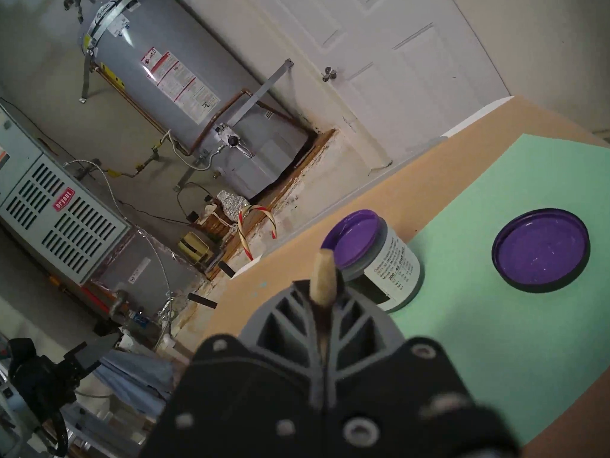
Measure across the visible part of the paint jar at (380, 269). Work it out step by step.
Real size ≈ 10.2 cm
Edges: (339, 221), (408, 301)
Size in pixels = √((408 - 339)² + (301 - 221)²) = 106 px
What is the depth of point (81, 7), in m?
1.434
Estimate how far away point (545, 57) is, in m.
0.779
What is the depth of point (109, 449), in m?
0.806
